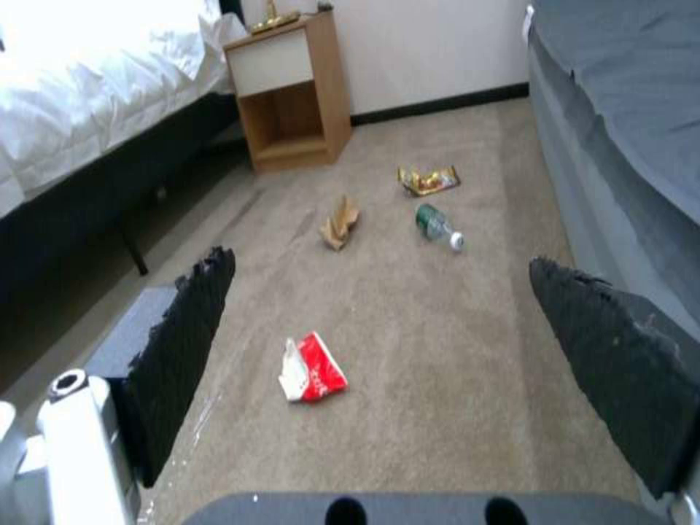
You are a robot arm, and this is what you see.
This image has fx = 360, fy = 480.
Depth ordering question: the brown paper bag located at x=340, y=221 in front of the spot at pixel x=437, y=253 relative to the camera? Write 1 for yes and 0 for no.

0

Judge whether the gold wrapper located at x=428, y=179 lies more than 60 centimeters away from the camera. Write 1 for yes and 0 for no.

1

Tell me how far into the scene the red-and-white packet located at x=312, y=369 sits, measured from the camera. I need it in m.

Close to 0.710 meters.

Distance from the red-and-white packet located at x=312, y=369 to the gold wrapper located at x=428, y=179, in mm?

Approximately 690 millimeters.

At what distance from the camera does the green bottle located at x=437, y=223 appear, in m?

0.927 meters or so.

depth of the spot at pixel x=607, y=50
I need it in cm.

About 62.2 centimeters from the camera.

